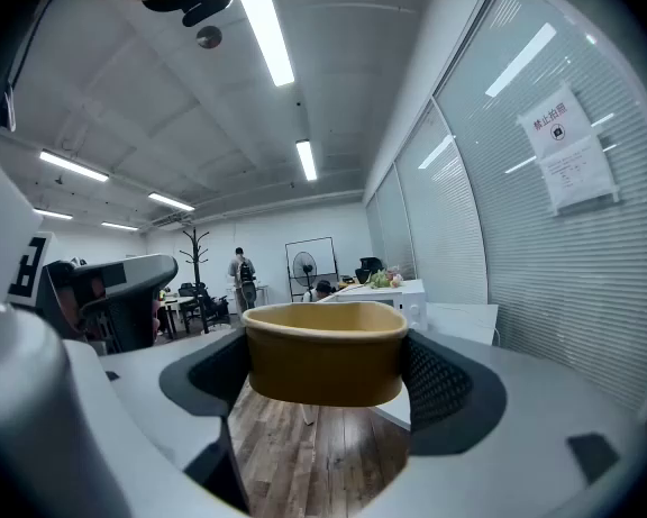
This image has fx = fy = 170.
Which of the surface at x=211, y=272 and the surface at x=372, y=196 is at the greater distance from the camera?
The surface at x=211, y=272.

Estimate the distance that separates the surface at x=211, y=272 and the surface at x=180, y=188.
2.99m.

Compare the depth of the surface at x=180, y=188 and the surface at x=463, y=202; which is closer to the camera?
The surface at x=463, y=202.

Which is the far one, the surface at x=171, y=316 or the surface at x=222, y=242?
The surface at x=222, y=242.

